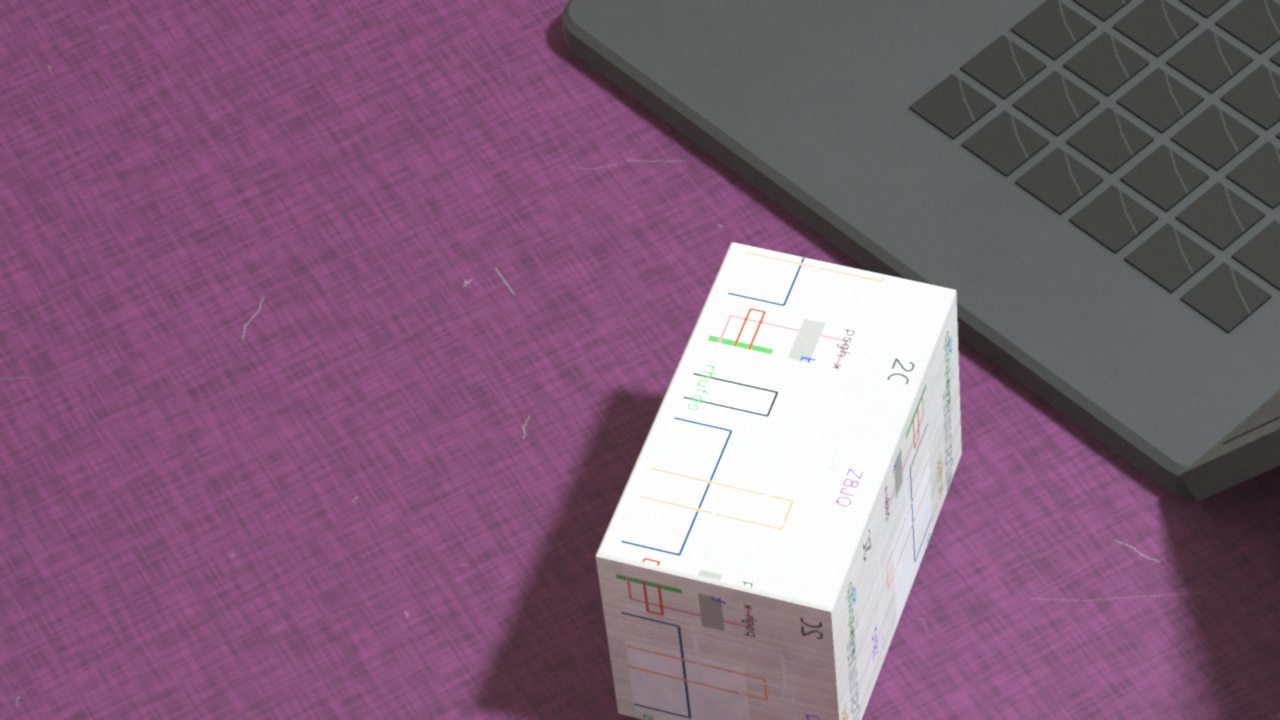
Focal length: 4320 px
> the camera and the spot at pixel (935, 140) less than 64 cm apart?
Nope
> Checking: how far is the spot at pixel (771, 455) from my camera right now in centimetres? Reply in plain English.
The camera is separated from the spot at pixel (771, 455) by 99.1 cm.
> need distance the box at (783, 494) to the spot at pixel (771, 455)
[centimetres] Reply in plain English.
In the real scene, the box at (783, 494) and the spot at pixel (771, 455) are separated by 1.2 cm, point to point.
> Does the box at (783, 494) fall at a range of less than 180 cm from the camera?
Yep
> From the spot at pixel (1083, 139), how far is the spot at pixel (769, 701) in centimetres? Reply in plain English.
Going straight from the spot at pixel (1083, 139) to the spot at pixel (769, 701) covers 19.6 cm.
